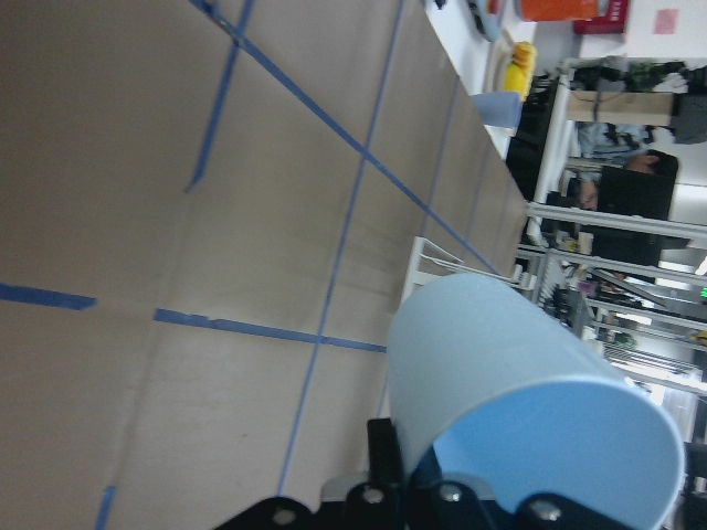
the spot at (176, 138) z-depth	390 mm.
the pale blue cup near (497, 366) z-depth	129 mm.
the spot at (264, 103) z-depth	464 mm.
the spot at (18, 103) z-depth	293 mm.
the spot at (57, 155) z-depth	318 mm.
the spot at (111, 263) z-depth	363 mm.
